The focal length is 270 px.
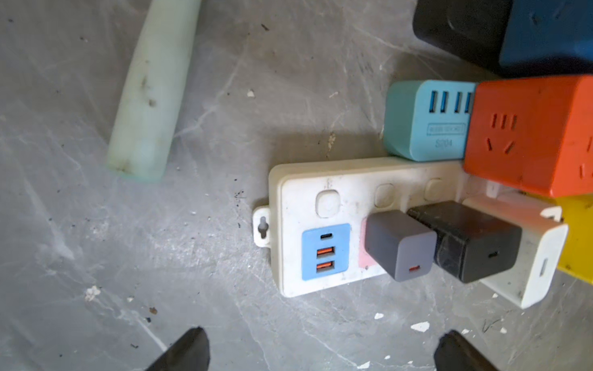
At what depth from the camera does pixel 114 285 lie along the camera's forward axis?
16.6 cm

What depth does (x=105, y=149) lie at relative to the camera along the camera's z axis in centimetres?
14.5

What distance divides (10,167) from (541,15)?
0.280m

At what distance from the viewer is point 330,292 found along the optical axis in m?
0.215

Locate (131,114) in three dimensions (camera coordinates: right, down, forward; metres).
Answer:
(-0.073, -0.030, 0.128)

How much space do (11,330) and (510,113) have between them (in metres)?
0.298

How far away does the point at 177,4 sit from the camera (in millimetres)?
125

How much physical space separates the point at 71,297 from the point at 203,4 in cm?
16.5

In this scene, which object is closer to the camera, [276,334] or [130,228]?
[130,228]

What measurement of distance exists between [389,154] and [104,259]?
191 millimetres

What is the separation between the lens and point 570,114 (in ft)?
0.395

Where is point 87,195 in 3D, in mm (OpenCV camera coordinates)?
(-107, 5, 148)

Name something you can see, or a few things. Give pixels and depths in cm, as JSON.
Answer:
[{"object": "white power strip", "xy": [306, 192], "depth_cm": 15.4}, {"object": "pale green tool handle", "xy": [154, 70], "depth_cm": 12.6}, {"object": "grey charger plug", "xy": [394, 246], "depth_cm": 14.6}]

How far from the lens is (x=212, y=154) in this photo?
16.2cm

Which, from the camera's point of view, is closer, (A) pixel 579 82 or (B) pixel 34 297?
(A) pixel 579 82

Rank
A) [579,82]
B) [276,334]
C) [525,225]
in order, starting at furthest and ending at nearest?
[276,334] > [525,225] > [579,82]

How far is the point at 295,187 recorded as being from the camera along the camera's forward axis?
0.151m

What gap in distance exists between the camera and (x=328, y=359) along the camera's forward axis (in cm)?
23.4
